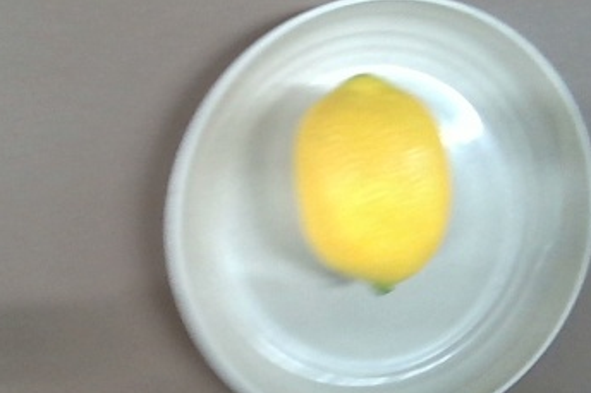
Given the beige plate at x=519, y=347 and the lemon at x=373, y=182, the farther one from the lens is the beige plate.
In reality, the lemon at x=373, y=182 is 5.9 cm wide.
